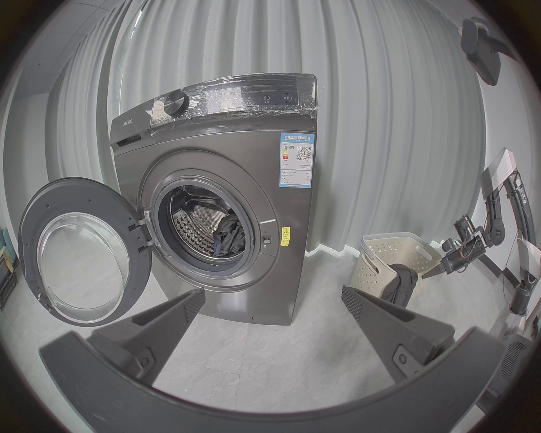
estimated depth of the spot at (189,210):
69.3 cm.
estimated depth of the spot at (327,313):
60.1 cm.
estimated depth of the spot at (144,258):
37.5 cm.
